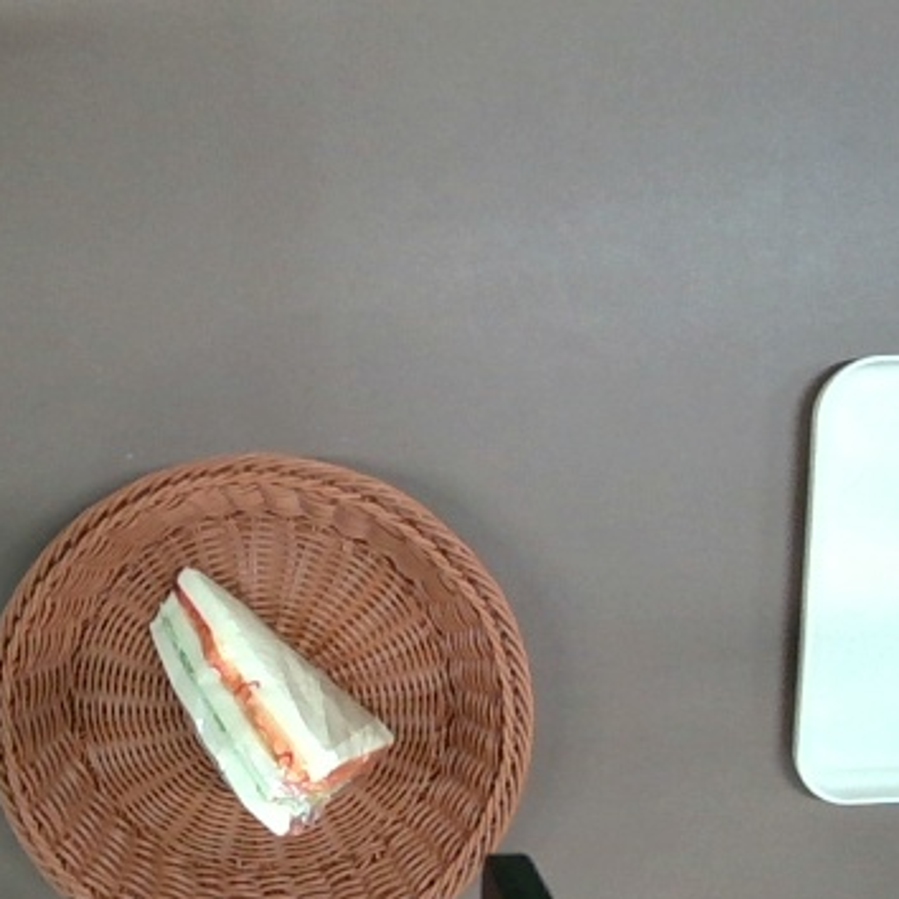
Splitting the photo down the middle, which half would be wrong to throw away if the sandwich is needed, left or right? Left
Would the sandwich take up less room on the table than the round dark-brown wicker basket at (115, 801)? Yes
